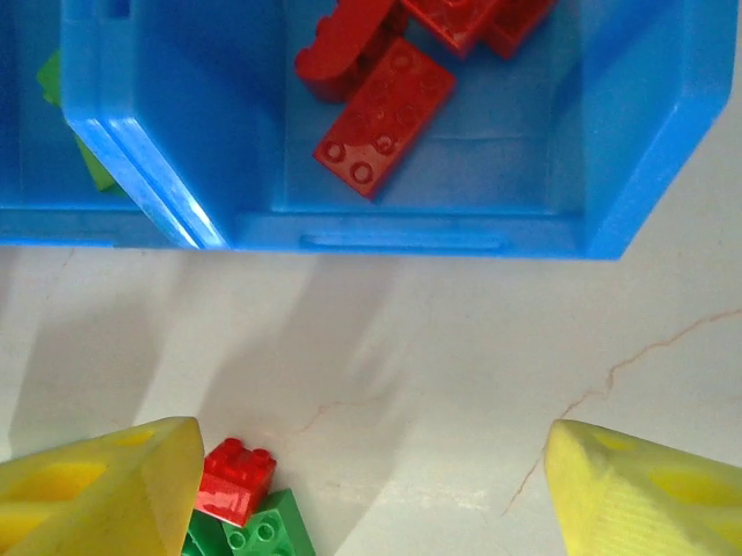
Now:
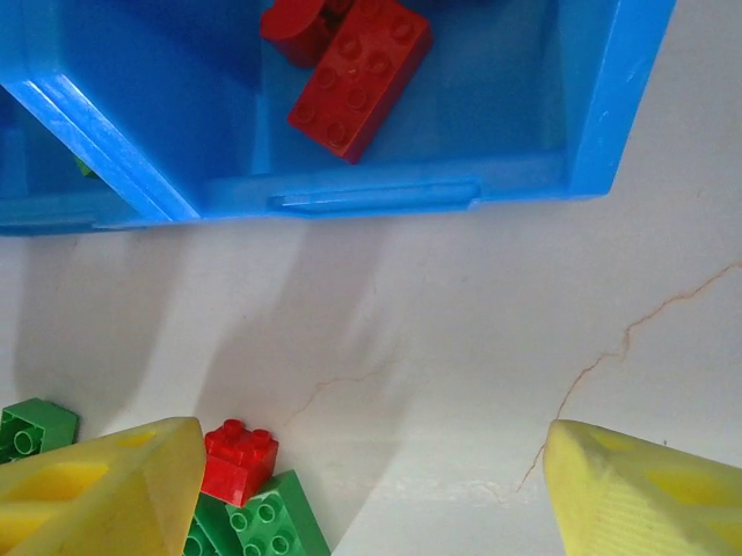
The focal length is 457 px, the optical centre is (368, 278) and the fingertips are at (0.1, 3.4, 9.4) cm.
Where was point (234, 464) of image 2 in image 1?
[234, 483]
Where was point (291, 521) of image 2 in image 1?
[289, 540]
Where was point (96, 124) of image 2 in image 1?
[151, 161]
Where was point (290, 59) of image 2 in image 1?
[317, 96]
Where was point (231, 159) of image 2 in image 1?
[257, 191]
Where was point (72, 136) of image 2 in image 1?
[124, 169]
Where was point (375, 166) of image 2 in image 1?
[401, 211]
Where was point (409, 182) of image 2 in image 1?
[437, 231]
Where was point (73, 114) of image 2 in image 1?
[130, 151]
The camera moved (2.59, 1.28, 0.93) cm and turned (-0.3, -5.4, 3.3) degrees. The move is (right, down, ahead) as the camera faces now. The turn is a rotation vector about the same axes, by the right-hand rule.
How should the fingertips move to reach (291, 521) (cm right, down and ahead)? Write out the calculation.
In image 1: (289, 540)
Lens distortion: small
Corrected for the turn = (289, 540) rotated by (0.3, 5.4, -3.3) degrees = (348, 537)
Shift in x = 348 - 291 = 57 px
Pixels from centre = 348 - 368 = -20 px
Depth = (focal length × move right - pixels from centre × move ahead) / shift = (457 × 2.59 - (-20) × 0.93) / 57 = (1183.63 - (-18.6)) / 57 = 1202.23 / 57 = 21.1 cm
Right of the camera ≈ -3.6 cm
Down from the camera ≈ 11.4 cm
From the fingertips = (right, down, depth) - fingertips = (-3.6, 11.4, 21.1) - (0.1, 3.4, 9.4) = (-3.7, 8.0, 11.7) cm
Would the fingertips close on that exact spot? no
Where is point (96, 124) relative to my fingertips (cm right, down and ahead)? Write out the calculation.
In image 1: (151, 161)
Lens distortion: small
Corrected for the turn = (151, 161) rotated by (0.3, 5.4, -3.3) degrees = (195, 174)
Shift in x = 195 - 96 = 99 px
Pixels from centre = 195 - 368 = -173 px
Depth = (focal length × move right - pixels from centre × move ahead) / shift = (457 × 2.59 - (-173) × 0.93) / 99 = (1183.63 - (-160.89)) / 99 = 1344.52 / 99 = 13.6 cm
Right of the camera = (x - centre x) × depth / focal length = (96 - 368) × 13.6 / 457 = -8.1 cm
Down from the camera = (y - centre y) × depth / focal length = (124 - 278) × 13.6 / 457 = -4.6 cm
From the fingertips = (right, down, depth) - fingertips = (-8.1, -4.6, 13.6) - (0.1, 3.4, 9.4) = (-8.2, -8.0, 4.2) cm
Would the fingertips close on that exact spot? no
